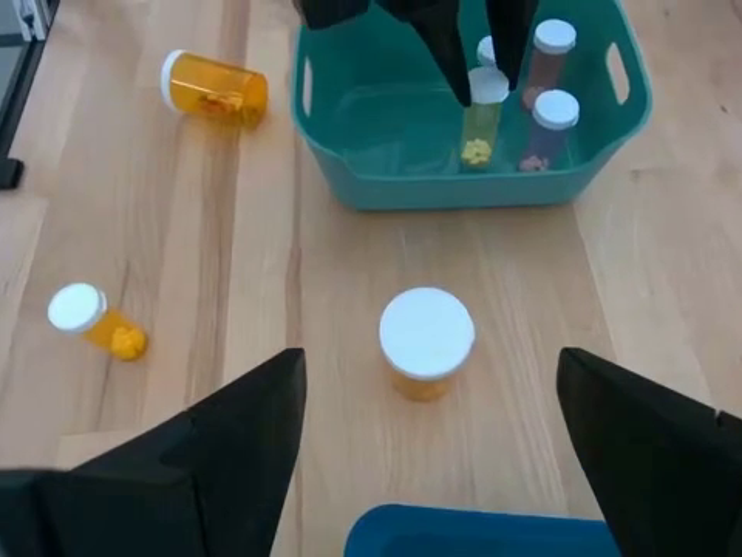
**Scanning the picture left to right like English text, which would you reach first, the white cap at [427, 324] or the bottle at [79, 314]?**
the bottle

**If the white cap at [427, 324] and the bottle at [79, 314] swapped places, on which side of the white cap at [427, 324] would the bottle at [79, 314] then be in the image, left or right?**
right

